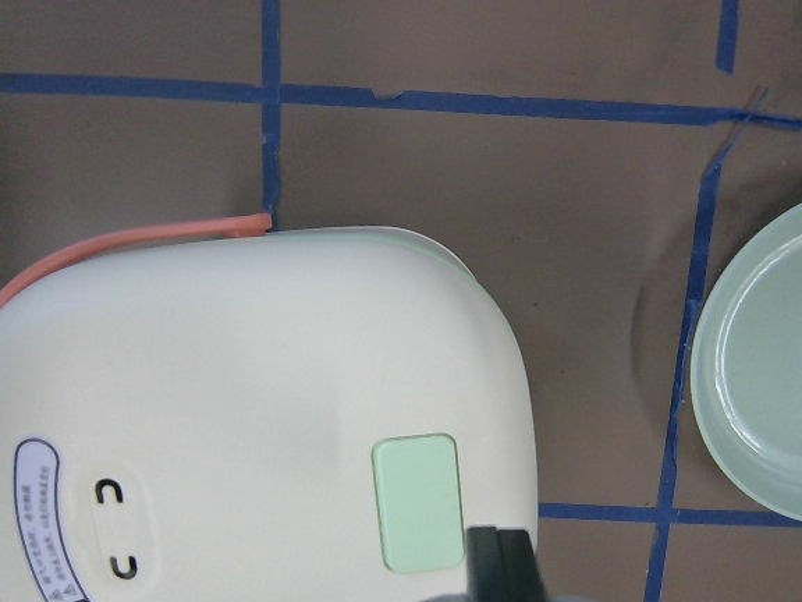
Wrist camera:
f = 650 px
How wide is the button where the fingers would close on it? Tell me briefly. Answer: Just about 2.6 cm.
